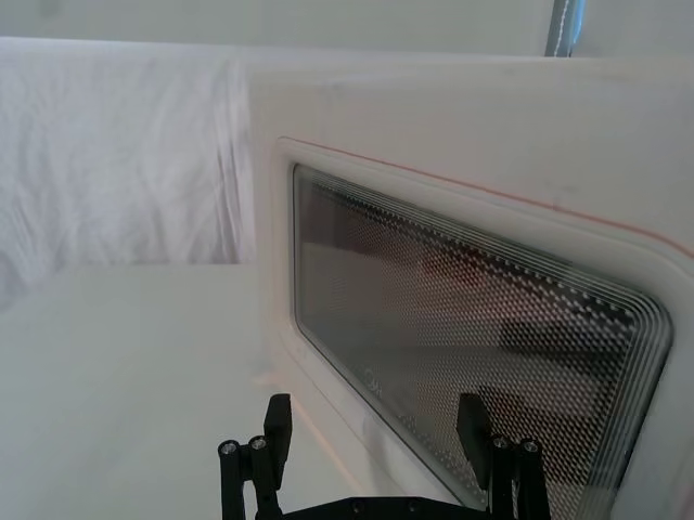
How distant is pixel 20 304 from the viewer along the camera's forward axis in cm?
52.9

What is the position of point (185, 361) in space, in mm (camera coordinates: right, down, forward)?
(-166, 102, 435)

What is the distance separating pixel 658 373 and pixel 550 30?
0.922 m

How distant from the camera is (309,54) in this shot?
0.619 m

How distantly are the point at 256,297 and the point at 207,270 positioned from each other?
0.398ft

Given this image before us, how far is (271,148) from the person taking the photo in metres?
0.315

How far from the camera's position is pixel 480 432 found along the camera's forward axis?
0.163 meters

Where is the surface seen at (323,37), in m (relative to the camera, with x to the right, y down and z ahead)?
(-0.052, -0.442, 0.843)

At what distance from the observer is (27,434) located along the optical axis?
0.344 metres

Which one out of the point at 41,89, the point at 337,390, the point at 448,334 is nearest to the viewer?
the point at 448,334

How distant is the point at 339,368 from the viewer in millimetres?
286

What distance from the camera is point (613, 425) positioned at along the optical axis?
0.493 feet

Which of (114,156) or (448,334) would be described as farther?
(114,156)

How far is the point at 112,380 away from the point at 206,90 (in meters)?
0.424

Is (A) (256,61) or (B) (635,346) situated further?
(A) (256,61)

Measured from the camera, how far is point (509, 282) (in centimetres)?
16.8

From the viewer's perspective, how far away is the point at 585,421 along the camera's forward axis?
156 mm

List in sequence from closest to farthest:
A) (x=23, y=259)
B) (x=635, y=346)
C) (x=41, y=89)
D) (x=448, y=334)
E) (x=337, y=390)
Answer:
(x=635, y=346) → (x=448, y=334) → (x=337, y=390) → (x=41, y=89) → (x=23, y=259)

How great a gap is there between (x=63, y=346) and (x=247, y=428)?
0.246m

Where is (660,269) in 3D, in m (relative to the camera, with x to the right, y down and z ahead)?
(0.097, 0.003, 0.133)

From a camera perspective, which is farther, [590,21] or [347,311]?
[590,21]

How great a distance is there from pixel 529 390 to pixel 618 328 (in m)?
0.042

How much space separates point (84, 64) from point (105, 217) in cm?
22.2
